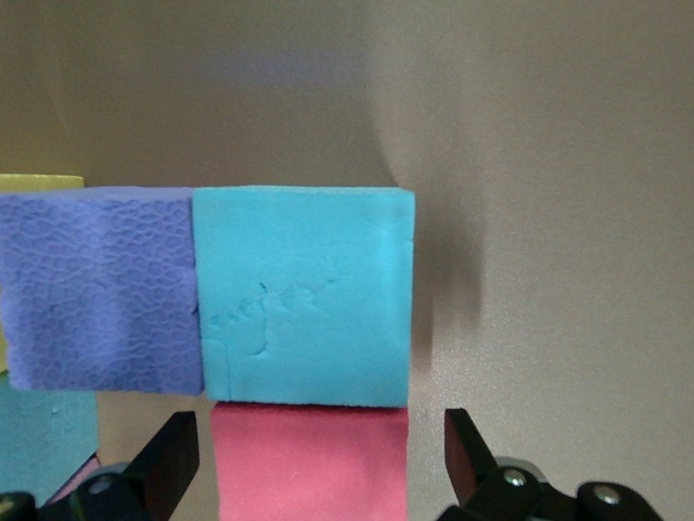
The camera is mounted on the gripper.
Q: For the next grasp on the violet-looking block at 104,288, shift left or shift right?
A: Left
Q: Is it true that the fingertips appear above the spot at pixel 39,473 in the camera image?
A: Yes
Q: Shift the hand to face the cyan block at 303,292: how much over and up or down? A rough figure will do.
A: Left 0 cm, then up 6 cm
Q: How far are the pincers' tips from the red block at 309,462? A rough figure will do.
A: Around 4 cm
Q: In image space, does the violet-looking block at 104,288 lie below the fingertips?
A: No
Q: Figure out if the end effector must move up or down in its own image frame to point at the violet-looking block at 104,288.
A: Up
